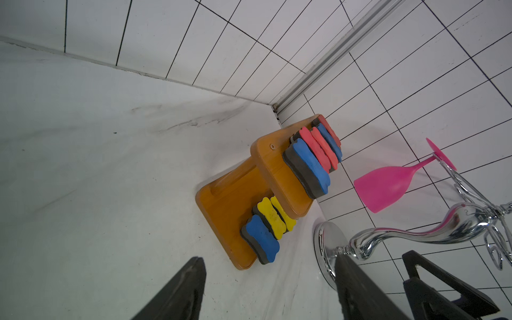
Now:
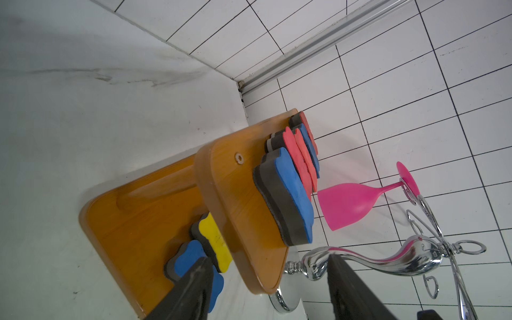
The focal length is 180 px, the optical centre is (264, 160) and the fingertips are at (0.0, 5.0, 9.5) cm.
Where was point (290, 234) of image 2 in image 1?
[311, 189]
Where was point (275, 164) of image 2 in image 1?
[293, 147]
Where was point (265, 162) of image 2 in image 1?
[288, 147]
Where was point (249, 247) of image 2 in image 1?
[285, 193]
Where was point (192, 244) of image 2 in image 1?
[254, 217]
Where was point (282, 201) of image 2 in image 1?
[301, 168]
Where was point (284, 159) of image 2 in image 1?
[300, 144]
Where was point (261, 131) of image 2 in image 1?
[286, 132]
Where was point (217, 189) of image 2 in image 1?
[262, 160]
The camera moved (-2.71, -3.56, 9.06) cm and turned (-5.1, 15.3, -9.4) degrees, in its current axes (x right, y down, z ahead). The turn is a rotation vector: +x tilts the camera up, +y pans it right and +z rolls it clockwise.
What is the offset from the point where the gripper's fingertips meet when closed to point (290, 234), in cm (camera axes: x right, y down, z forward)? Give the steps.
In image 1: (311, 189)
Lens distortion: small
Corrected for the turn = (311, 189) rotated by (5.1, -15.3, 9.4) degrees = (258, 175)
Parallax in y = 175 - 234 = -59 px
Pixels from centre = 175 - 160 = 15 px
Depth = (focal length × move down - pixels from centre × move ahead) / parallax = (180 × (-3.56) - 15 × 9.06) / (-59) = (-640.8 - 135.9) / (-59) = -776.7 / (-59) = 13.2 cm
Right of the camera ≈ 1.8 cm
Down from the camera ≈ 5.1 cm
Offset = (right, down, depth) - fingertips = (1.8, 5.1, 13.2) - (0.0, 5.0, 9.5) = (1.8, 0.1, 3.7) cm
Would the fingertips close on that exact spot? no
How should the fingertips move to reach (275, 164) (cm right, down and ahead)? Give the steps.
In image 1: (293, 147)
Lens distortion: small
Corrected for the turn = (293, 147) rotated by (5.1, -15.3, 9.4) degrees = (248, 132)
Parallax in y = 132 - 164 = -32 px
Pixels from centre = 132 - 160 = -28 px
Depth = (focal length × move down - pixels from centre × move ahead) / parallax = (180 × (-3.56) - (-28) × 9.06) / (-32) = (-640.8 - (-253.68)) / (-32) = -387.12 / (-32) = 12.1 cm
Right of the camera = (x - centre x) × depth / focal length = (275 - 264) × 12.1 / 180 = 0.7 cm
Down from the camera = (y - centre y) × depth / focal length = (164 - 160) × 12.1 / 180 = 0.3 cm
Offset = (right, down, depth) - fingertips = (0.7, 0.3, 12.1) - (0.0, 5.0, 9.5) = (0.7, -4.7, 2.6) cm
Would the fingertips close on that exact spot? no
